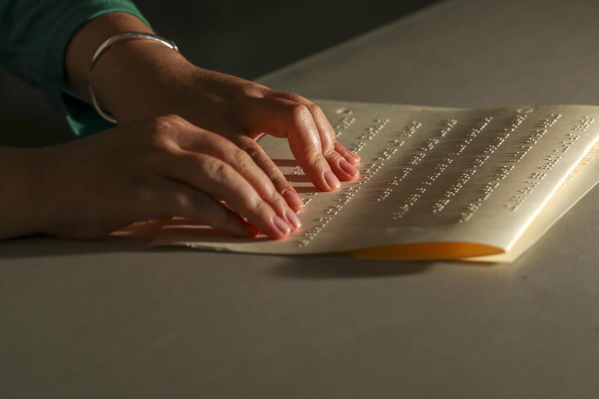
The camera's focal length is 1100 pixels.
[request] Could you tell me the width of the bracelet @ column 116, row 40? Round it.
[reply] It measures about 5cm.
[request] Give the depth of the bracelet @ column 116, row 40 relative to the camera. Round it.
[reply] Its depth is about 66cm.
